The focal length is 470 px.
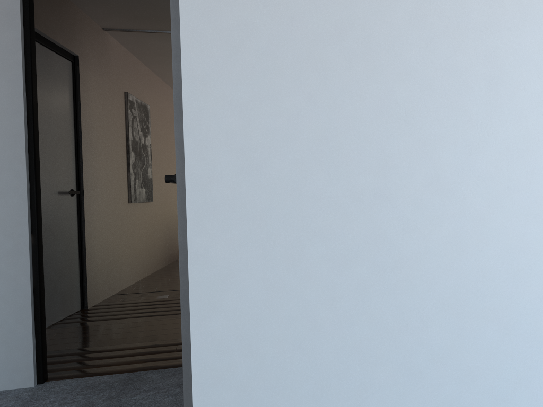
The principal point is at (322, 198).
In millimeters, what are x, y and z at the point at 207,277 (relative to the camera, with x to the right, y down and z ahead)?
(-245, 168, 990)

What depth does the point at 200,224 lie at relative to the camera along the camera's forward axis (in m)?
0.99

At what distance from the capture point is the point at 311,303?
1.01 meters

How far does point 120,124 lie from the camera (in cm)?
472

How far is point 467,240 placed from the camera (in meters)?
1.03

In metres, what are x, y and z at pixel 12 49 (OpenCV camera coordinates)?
(-1.48, -0.72, 2.24)

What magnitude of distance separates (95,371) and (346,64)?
2.25m

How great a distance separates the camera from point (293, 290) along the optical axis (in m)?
1.00

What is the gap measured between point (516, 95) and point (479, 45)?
0.14m

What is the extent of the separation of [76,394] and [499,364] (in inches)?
77.7

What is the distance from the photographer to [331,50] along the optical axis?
1004 mm

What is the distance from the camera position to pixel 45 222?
335 cm

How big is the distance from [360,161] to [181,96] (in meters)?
0.83

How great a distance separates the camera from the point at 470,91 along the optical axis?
1026mm

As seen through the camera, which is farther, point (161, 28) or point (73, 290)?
point (161, 28)

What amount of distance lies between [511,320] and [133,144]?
187 inches

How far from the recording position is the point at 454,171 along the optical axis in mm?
1023

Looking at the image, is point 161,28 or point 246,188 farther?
point 161,28

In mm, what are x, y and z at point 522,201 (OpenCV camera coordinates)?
(443, 5, 1035)

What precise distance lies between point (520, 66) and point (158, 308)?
349 centimetres

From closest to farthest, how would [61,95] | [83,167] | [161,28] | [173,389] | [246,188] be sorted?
[246,188] < [173,389] < [61,95] < [83,167] < [161,28]

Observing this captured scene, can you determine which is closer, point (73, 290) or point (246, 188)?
point (246, 188)

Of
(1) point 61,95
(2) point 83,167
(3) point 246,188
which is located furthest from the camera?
(2) point 83,167
